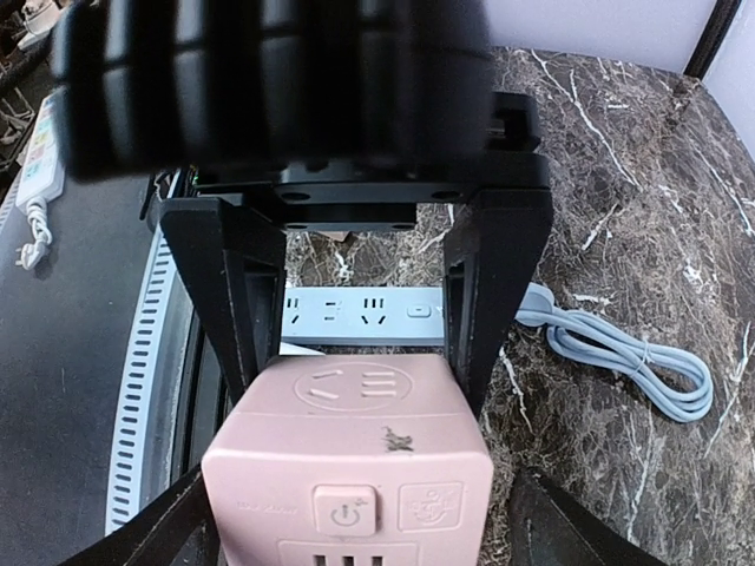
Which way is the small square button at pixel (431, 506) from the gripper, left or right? right
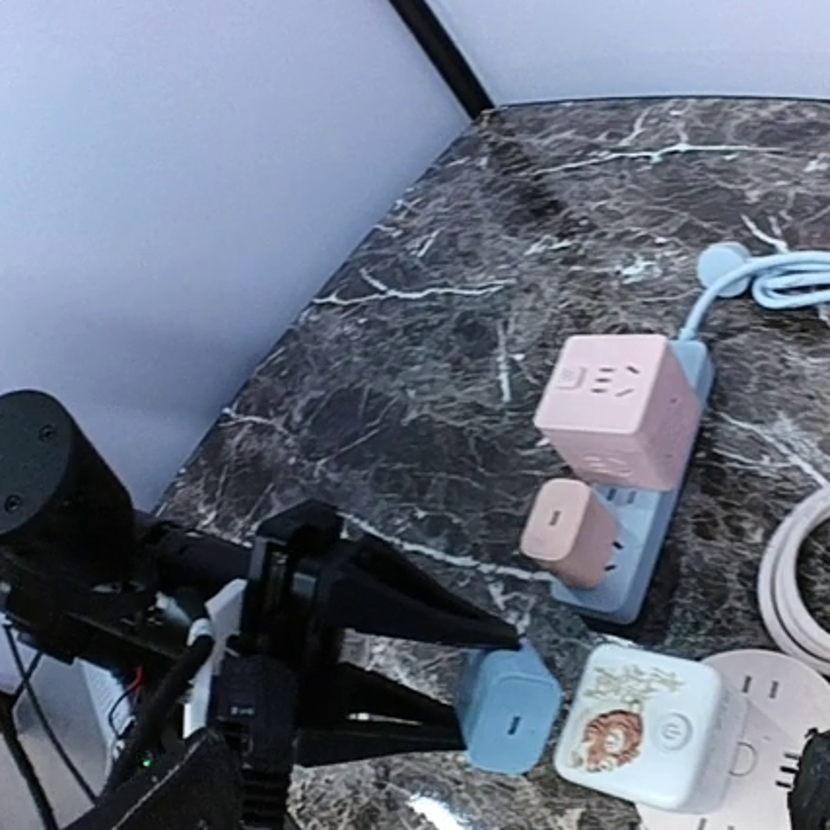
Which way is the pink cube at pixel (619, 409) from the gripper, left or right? right
